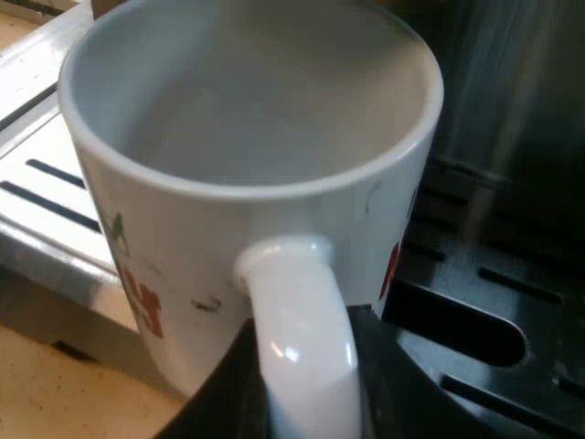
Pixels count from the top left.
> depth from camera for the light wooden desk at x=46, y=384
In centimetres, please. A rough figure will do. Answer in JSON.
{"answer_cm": 24}
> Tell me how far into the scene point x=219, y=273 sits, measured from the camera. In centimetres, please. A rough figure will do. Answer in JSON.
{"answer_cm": 12}
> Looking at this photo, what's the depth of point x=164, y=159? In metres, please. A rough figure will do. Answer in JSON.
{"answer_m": 0.17}
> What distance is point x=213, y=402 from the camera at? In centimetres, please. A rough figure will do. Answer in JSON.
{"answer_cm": 8}
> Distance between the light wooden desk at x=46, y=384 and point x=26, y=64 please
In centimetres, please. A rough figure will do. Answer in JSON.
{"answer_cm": 18}
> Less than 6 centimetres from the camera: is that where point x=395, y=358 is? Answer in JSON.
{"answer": false}
